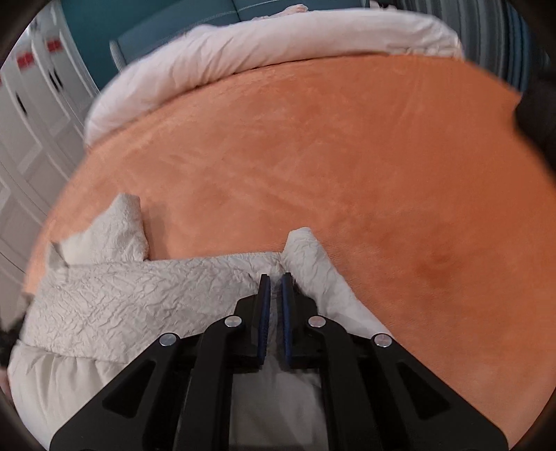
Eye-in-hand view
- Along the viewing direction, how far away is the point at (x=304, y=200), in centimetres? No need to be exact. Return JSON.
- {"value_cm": 16}
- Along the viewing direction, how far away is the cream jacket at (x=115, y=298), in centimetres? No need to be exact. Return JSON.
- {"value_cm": 12}
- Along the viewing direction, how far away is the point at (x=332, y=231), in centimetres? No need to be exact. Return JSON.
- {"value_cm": 14}
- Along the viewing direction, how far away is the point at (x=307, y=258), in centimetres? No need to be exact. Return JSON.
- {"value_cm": 12}
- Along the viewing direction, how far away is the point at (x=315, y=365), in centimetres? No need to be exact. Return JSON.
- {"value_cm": 7}
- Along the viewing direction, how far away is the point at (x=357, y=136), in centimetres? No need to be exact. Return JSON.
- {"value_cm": 19}
